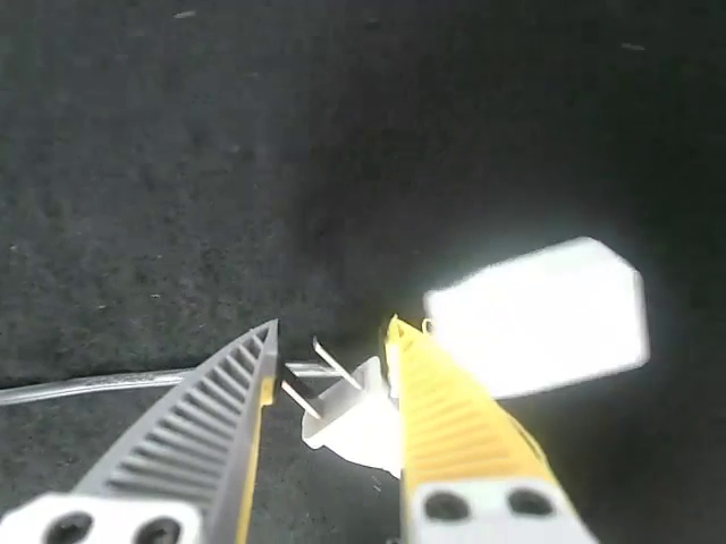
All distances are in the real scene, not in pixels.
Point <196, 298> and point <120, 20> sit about 7.0 centimetres from each other.
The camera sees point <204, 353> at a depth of 15.0 centimetres.
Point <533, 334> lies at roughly 13.2 centimetres from the camera.
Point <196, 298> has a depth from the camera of 14.3 centimetres.
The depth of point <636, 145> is 13.1 centimetres.
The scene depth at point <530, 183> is 13.4 centimetres.
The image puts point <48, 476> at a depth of 16.6 centimetres.
